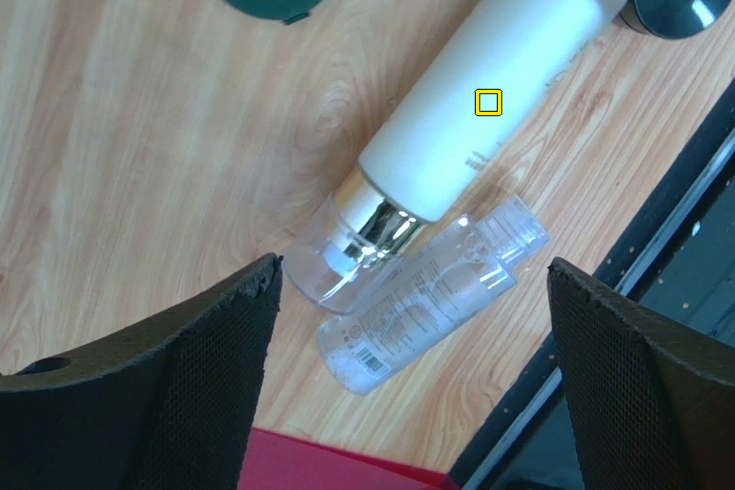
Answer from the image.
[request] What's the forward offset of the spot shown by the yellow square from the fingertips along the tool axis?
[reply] 2.8 inches
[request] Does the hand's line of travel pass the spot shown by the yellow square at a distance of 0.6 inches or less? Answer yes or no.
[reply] no
